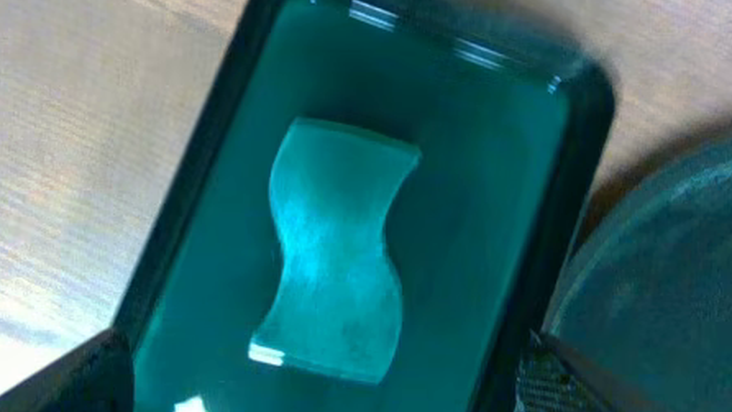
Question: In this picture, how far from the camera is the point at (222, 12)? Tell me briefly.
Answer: Approximately 29.1 centimetres.

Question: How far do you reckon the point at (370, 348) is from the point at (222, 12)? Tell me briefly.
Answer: 19.8 centimetres

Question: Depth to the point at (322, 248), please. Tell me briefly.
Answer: Estimated at 26.0 centimetres.

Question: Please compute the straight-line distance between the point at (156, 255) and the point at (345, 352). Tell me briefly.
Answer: roughly 10.3 centimetres

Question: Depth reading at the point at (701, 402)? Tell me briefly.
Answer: Approximately 30.1 centimetres.

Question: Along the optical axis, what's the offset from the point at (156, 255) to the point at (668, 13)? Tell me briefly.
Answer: Estimated 5.8 centimetres.

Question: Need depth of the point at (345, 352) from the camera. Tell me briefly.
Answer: 25.9 centimetres from the camera.

